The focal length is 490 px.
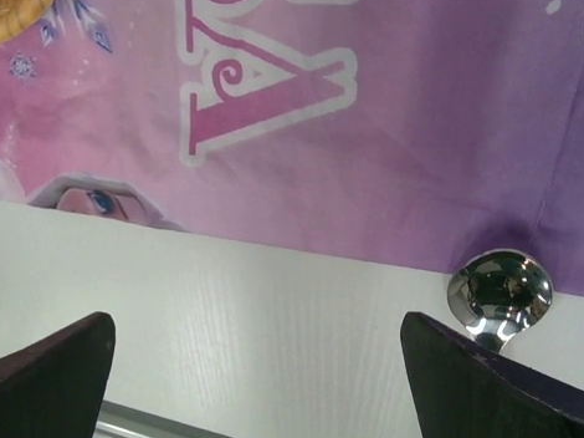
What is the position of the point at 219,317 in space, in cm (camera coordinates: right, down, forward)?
(-4.3, 5.8, 28.3)

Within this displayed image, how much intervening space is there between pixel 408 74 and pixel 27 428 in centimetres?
16.7

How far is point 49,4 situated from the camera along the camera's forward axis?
7.80 inches

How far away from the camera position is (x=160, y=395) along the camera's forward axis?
0.342 meters

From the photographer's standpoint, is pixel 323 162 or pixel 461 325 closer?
pixel 323 162

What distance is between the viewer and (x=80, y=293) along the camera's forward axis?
12.26 inches

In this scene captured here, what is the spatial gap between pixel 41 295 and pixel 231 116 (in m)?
0.206

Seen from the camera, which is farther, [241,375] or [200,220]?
[241,375]

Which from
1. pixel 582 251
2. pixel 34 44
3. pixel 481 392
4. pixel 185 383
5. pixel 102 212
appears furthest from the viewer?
pixel 185 383

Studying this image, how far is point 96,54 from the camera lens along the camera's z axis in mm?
222

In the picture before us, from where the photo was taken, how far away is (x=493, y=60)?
17.8 cm

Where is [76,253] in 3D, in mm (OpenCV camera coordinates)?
(-133, 21, 293)

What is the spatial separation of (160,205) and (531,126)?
6.65 inches

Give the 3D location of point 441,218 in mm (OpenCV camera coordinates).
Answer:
(63, 0, 210)

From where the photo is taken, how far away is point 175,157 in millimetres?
232

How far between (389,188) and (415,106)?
3.6 centimetres

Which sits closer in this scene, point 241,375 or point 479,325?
point 479,325

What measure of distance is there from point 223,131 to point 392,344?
13.9 cm

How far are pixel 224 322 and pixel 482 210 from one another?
0.157 metres

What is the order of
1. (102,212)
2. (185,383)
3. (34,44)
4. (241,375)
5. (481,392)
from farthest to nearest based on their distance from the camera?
(185,383) > (241,375) > (102,212) > (34,44) > (481,392)

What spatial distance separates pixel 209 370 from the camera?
311 mm

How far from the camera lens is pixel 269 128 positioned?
0.215 metres

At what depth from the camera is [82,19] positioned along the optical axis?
21.6cm
